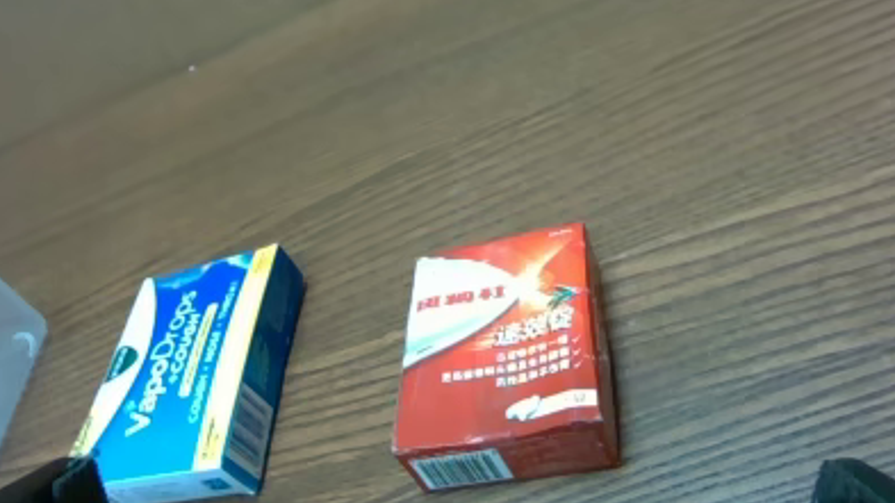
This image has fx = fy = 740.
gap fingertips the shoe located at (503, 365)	No shoe in this image.
